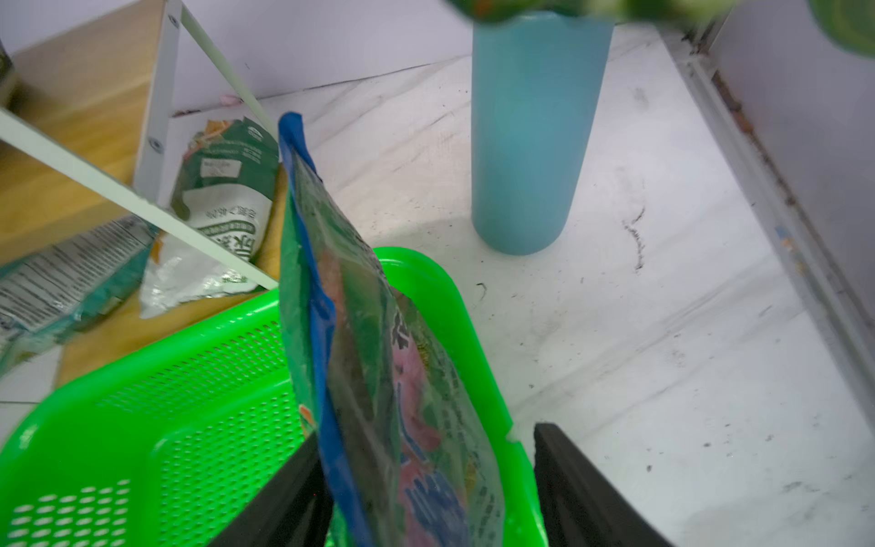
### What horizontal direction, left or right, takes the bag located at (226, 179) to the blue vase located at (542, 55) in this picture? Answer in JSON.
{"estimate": "right"}

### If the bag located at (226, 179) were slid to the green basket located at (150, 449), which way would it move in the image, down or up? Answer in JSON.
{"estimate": "down"}

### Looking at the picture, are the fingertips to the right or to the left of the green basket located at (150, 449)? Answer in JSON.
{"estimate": "right"}

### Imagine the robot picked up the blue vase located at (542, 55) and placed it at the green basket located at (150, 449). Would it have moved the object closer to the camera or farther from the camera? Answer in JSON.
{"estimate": "farther"}

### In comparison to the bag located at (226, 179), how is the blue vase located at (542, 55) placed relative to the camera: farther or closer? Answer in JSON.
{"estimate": "closer"}

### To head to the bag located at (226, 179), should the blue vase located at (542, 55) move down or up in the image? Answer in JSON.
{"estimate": "down"}

